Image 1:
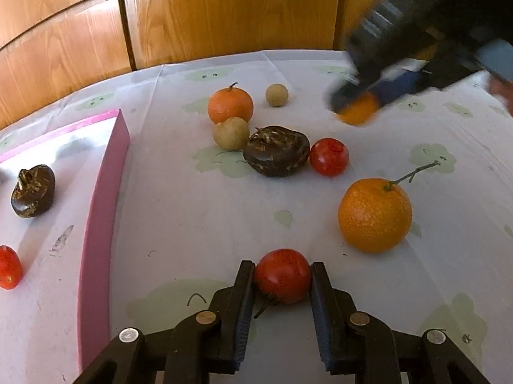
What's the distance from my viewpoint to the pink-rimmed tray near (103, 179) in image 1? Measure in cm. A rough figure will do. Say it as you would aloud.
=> thirteen centimetres
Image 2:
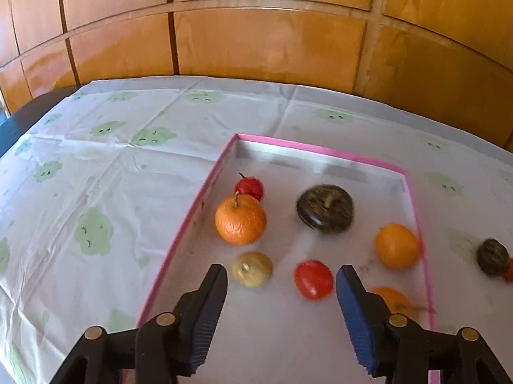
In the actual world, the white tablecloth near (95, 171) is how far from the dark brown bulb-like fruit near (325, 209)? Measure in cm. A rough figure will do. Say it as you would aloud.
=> twenty-eight centimetres
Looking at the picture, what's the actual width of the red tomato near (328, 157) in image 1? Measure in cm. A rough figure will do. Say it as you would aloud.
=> three centimetres
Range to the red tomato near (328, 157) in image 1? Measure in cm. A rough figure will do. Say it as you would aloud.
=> seventeen centimetres
